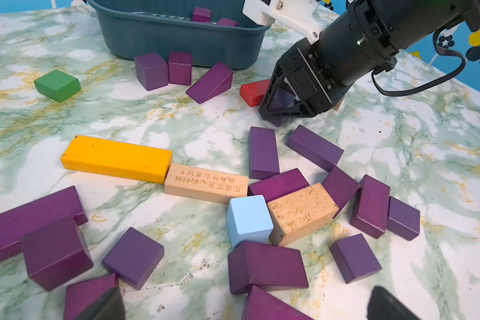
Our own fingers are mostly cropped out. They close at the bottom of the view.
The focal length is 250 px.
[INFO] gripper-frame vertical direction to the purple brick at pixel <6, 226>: down
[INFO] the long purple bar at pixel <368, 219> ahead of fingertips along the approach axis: 4.9 in
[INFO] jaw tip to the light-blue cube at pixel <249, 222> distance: 4.0 in
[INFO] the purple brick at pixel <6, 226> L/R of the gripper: left
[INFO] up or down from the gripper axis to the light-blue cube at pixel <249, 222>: down
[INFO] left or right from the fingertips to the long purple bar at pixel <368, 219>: right
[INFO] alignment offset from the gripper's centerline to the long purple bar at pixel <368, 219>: right by 4.8 in, down by 2.7 in
